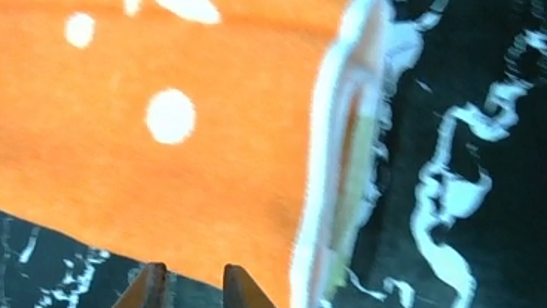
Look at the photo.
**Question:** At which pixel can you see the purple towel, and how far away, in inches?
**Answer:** I can't tell, because I don't see any purple towel.

